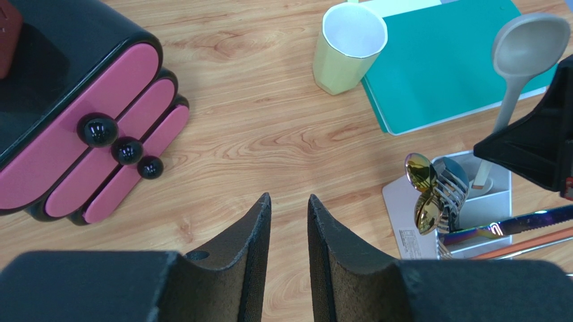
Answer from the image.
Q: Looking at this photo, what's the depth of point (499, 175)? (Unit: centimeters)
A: 32.4
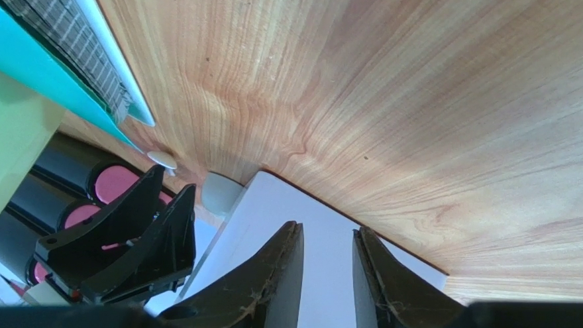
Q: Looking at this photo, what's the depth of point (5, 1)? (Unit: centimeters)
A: 13.2
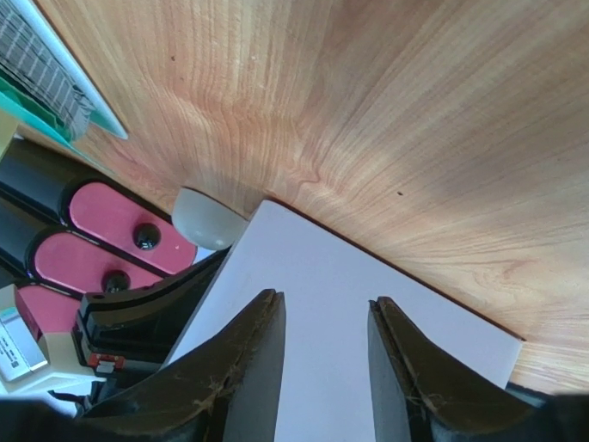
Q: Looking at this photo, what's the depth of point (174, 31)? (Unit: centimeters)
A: 12.6
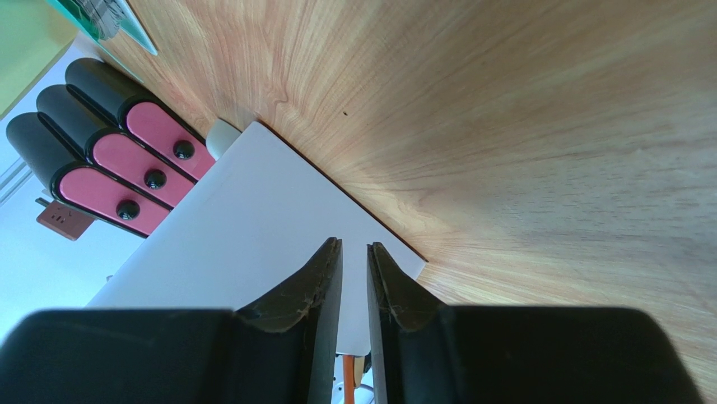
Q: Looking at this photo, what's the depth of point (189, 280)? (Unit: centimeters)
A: 19.1
